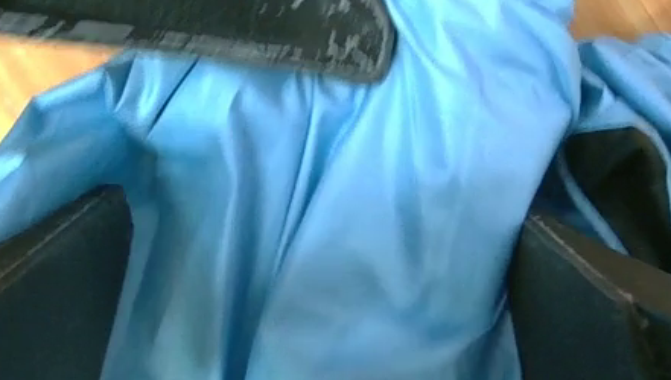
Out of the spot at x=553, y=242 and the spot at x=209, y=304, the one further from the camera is the spot at x=209, y=304.
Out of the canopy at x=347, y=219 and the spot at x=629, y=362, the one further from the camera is the canopy at x=347, y=219.
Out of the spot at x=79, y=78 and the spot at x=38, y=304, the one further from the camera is the spot at x=79, y=78.
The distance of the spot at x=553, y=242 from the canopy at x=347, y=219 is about 1.4 inches.
